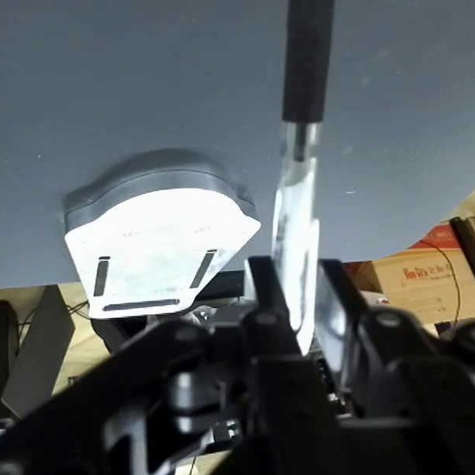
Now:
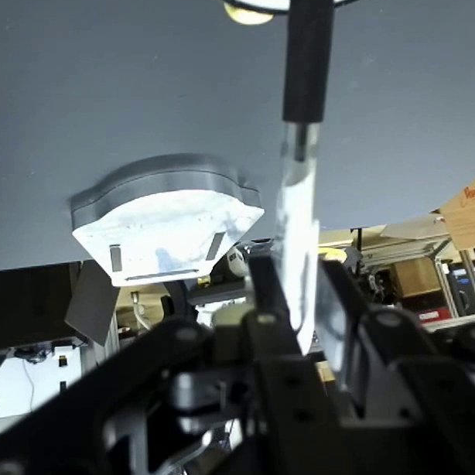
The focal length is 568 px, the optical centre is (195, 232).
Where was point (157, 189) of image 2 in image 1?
[158, 186]
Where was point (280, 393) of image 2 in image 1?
on the gripper
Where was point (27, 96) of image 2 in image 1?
[55, 56]
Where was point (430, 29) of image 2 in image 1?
[439, 22]
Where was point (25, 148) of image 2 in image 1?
[37, 124]
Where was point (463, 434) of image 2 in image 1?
on the gripper
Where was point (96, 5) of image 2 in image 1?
out of view
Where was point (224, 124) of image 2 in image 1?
[237, 116]
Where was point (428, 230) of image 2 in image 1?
hidden
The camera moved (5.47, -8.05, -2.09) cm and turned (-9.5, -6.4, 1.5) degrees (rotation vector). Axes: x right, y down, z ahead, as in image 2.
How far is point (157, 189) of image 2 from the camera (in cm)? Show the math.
Match in image 1: (158, 186)
Lens distortion: small
Without the rotation = (158, 186) rotated by (9.5, 6.4, -1.5) degrees = (219, 89)
Shift in y = 89 − 189 = -100 px
Pixels from centre = 89 − 232 = -143 px
Depth = (focal length × move down − pixels from centre × move ahead) / shift = (568 × (-8.05) − (-143) × (-2.09)) / (-100) = (-4572.4 − 298.87) / (-100) = -4871.27 / (-100) = 48.7 cm
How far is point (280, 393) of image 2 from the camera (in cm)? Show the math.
Match in image 1: it moves with the camera, so can't triangulate
Depth by eye ≈ 9.5 cm
